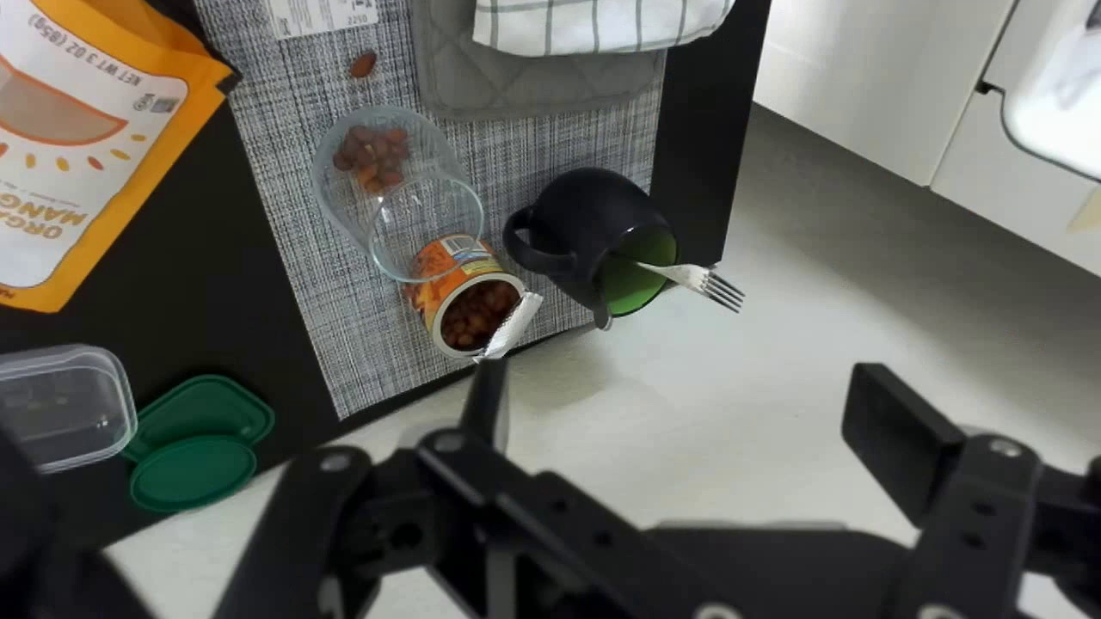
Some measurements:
the orange can near (464, 302) distance from viewpoint: 508 mm
width (the orange can near (464, 302)): 90 mm
